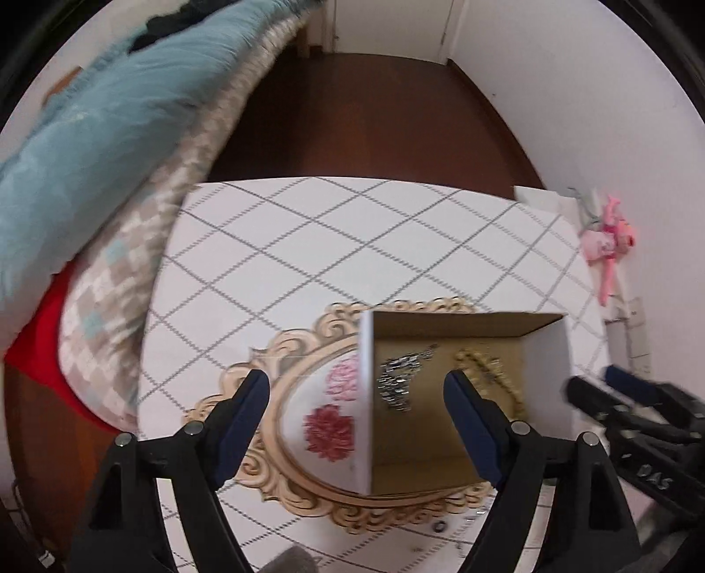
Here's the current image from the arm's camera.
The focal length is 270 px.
> Let me know the depth of the surface at 290,160. Round it.
0.89 meters
> I want the one farther from the camera, the surface at 433,142 or the surface at 164,247.
the surface at 433,142
> Can you tell if the surface at 426,86 is closer to the camera than the surface at 197,395? (yes/no)
no
> How far is the surface at 457,176 from me, looking through this camera? Round it.
0.93 meters
> Give me the range from the camera to the surface at 491,321. Round it.
0.20 meters
> If you stretched a string from the surface at 290,160 straight to the surface at 426,86, how long would it be? Round it.
1.07 meters
> What is the Euclidean distance between the surface at 164,247 and the surface at 197,395? Round it.
0.20 meters
> What distance is there between the surface at 491,321 and the surface at 457,176? Round it.
0.94 meters
